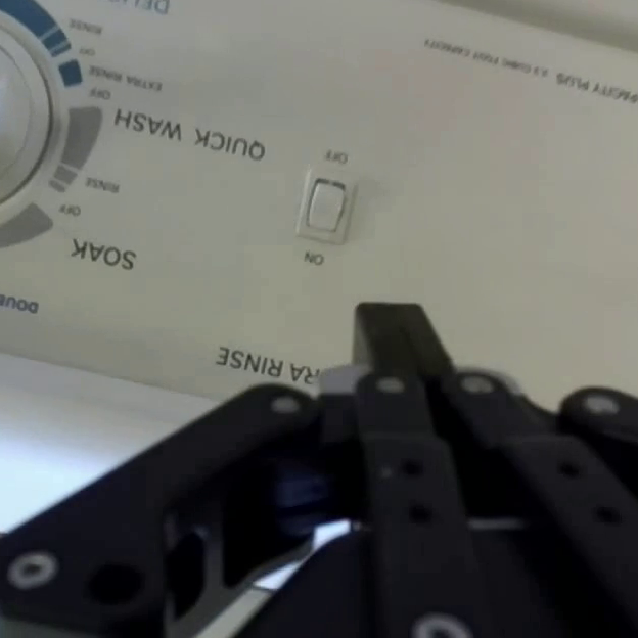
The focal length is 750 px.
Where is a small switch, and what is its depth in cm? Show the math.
Position in the image: (328, 191)
Endpoints: (322, 230), (330, 181)
Apparent size = √((330 - 322)² + (230 - 181)²) = 50 px
True size ≈ 1.6 cm
Distance = focal length × true size / apparent size = 750 × 1.6 / 50 = 24.0 cm
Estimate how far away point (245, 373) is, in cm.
22.9
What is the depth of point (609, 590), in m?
0.076
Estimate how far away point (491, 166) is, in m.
0.244
